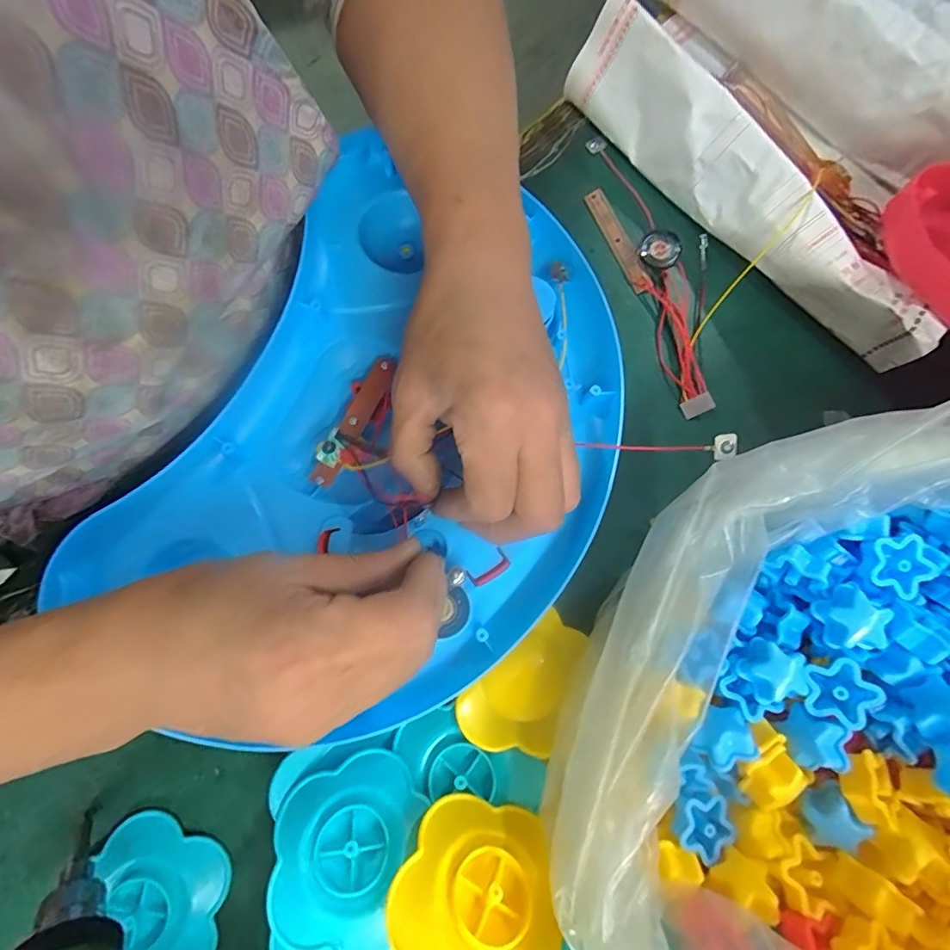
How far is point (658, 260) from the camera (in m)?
0.327
